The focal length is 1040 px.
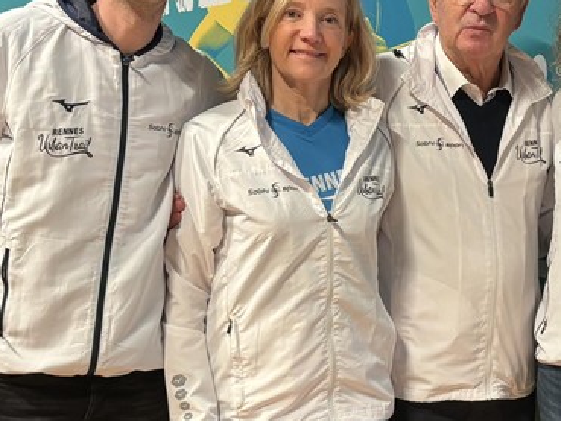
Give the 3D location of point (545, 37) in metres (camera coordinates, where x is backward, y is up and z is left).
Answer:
(-2.49, 0.42, -0.64)

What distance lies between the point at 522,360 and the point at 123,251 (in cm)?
81

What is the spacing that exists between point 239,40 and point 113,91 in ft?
0.81

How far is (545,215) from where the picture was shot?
217 centimetres

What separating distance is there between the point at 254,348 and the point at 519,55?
86 cm

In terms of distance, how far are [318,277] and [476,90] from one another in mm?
542

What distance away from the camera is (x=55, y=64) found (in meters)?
1.95

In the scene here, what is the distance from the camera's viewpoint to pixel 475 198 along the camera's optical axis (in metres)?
2.05

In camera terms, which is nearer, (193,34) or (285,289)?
(285,289)

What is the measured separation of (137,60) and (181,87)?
3.7 inches

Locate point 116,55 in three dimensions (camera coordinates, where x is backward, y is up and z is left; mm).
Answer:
(-1979, 280, 291)

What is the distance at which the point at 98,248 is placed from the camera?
194 centimetres

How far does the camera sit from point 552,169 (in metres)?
2.10

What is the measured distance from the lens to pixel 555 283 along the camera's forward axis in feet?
6.67

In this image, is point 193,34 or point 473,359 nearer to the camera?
point 473,359

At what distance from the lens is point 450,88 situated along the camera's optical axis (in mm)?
2109

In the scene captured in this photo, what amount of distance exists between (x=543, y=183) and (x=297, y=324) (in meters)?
0.62

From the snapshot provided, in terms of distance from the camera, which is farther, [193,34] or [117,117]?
[193,34]

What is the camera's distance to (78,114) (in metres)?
1.95

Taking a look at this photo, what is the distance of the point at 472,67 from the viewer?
212 cm

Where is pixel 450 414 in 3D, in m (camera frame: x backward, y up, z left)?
(-2.07, -0.41, -0.34)
